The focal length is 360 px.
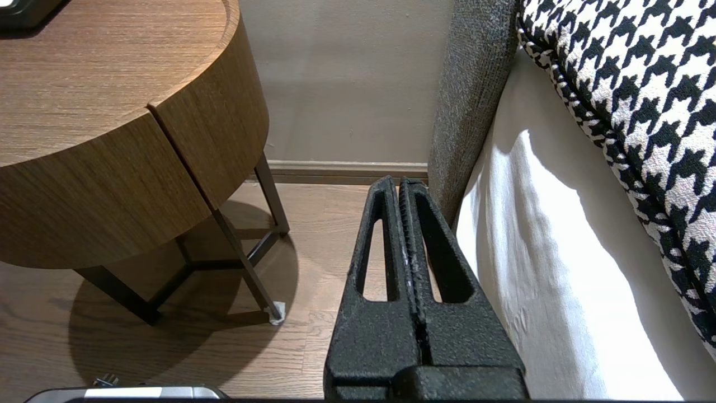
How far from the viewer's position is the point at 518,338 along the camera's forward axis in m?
0.34

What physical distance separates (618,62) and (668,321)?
0.15m

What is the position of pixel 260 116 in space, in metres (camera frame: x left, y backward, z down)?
(0.125, -0.443, -0.109)

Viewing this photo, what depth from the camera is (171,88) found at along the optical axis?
1.057 feet

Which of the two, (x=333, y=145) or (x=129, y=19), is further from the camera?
(x=333, y=145)

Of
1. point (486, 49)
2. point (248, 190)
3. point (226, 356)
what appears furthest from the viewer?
point (248, 190)

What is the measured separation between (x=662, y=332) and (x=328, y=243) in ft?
2.98

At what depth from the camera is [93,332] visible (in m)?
0.91

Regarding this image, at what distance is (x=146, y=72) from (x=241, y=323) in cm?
71.3

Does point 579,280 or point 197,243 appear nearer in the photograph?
point 579,280

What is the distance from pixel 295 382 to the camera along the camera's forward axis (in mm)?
795

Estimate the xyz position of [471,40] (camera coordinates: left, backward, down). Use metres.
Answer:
(-0.114, -0.361, -0.167)

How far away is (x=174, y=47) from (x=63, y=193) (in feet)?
0.63

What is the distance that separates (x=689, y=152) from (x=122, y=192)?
407mm

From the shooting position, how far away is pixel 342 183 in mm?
1227

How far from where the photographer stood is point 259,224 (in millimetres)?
1103

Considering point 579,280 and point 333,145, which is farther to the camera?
point 333,145

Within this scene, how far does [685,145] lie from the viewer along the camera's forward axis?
0.567 feet

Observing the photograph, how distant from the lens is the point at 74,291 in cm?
99.1

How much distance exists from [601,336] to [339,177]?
1004mm

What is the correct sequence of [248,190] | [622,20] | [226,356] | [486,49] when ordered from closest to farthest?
[622,20] → [486,49] → [226,356] → [248,190]

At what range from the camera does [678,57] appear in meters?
0.18

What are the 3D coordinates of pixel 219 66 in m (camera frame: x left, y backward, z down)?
(0.141, -0.352, -0.137)
